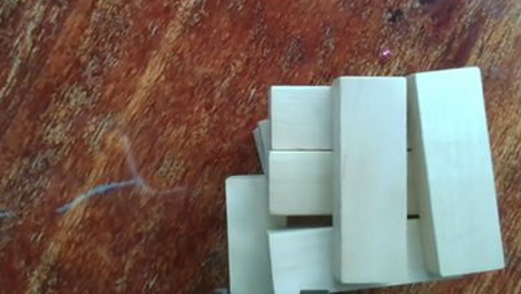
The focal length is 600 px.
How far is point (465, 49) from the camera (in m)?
0.33
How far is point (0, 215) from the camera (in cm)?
30.7
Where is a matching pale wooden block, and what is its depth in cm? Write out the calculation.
Location: (448, 126)
Endpoints: (439, 72), (465, 273)
Size in the image = √((465 − 439)² + (273 − 72)²) = 203 px
Actual size ≈ 7.4 cm
Depth = focal length × actual size / size in the image = 600 × 7.4 / 203 = 21.9 cm
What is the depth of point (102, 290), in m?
0.31
